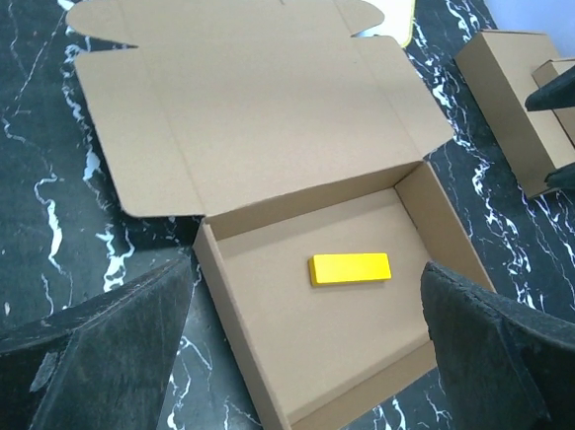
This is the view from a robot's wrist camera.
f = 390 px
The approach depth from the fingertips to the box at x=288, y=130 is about 9 inches.
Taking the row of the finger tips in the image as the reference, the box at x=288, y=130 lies above it.
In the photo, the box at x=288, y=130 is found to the left of the gripper.
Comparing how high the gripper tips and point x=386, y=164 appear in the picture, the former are lower.
